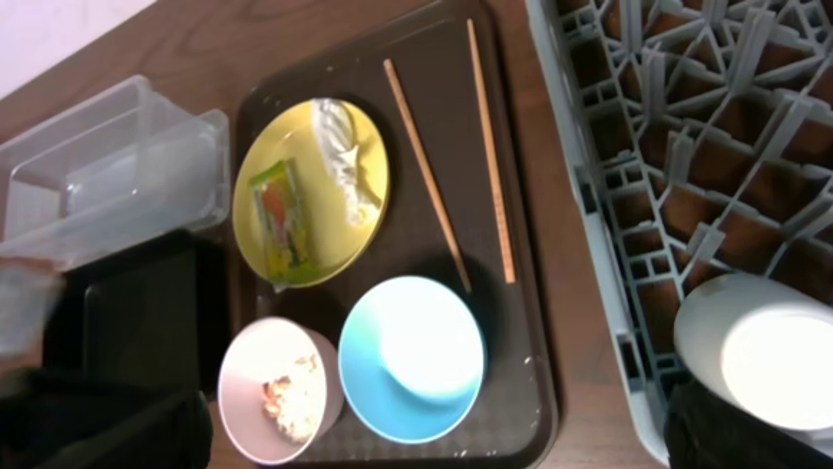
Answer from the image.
**To centre the white cup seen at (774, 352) in a zoomed-in view, which direction should the view window pan, left or right?**
right

**To protect a centred gripper from the white cup, on which side should a bumper pad go, left or right?**
right

